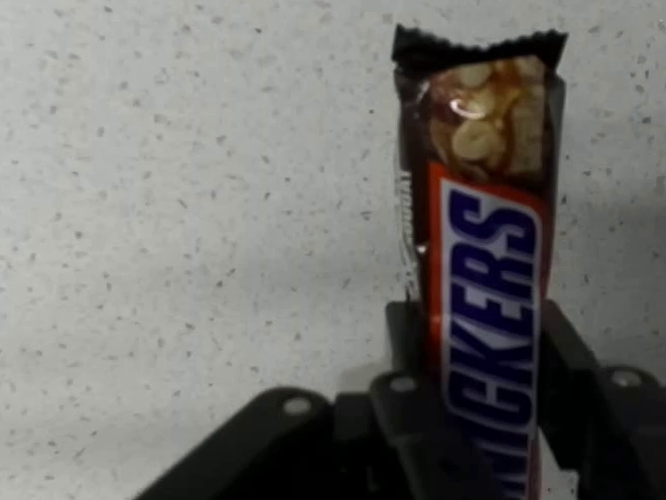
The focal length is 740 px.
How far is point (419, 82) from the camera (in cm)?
13.5
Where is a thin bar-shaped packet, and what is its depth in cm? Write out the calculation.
Pixel: (482, 95)
Endpoints: (406, 266), (548, 270)
Size in pixels = sqrt((548 - 406)^2 + (270 - 266)^2) = 142 px
Real size ≈ 2.7 cm
Depth = focal length * real size / size in pixels = 740 * 2.7 / 142 = 14.1 cm
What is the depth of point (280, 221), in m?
0.250
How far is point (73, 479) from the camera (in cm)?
29.0
